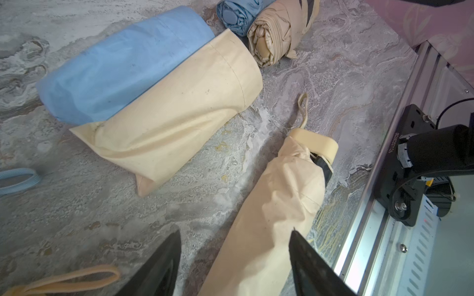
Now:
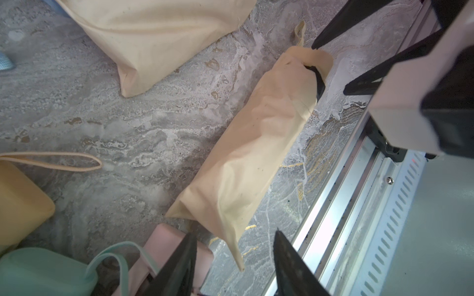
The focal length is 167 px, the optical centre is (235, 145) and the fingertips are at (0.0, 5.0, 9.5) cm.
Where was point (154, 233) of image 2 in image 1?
out of view
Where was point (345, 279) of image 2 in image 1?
out of view
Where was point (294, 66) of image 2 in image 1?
[300, 159]
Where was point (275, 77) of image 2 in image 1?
[283, 170]
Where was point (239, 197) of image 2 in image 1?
out of view
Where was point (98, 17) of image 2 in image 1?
[120, 143]
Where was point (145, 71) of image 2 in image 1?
[160, 177]
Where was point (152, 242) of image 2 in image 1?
out of view
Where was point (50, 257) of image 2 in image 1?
out of view
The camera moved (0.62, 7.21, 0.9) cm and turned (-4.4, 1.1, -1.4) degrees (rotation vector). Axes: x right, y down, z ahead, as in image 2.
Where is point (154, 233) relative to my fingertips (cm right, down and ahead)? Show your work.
Same point in image 1: out of view, so can't triangulate
Estimated depth ≈ 12.6 cm
Right of the camera ≈ -6.1 cm
Down from the camera ≈ 6.3 cm
Offset = (right, down, depth) - fingertips = (-6.1, 6.3, 12.6) - (0.0, 5.0, 9.5) = (-6.1, 1.3, 3.1) cm
Is that point where the fingertips would close? no
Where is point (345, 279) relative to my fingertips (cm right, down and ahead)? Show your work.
Same point in image 1: out of view, so can't triangulate
Estimated depth ≈ 19.0 cm
Right of the camera ≈ 12.6 cm
Down from the camera ≈ 14.4 cm
Offset = (right, down, depth) - fingertips = (12.6, 14.4, 19.0) - (0.0, 5.0, 9.5) = (12.6, 9.4, 9.5) cm
Is that point where the fingertips would close? no
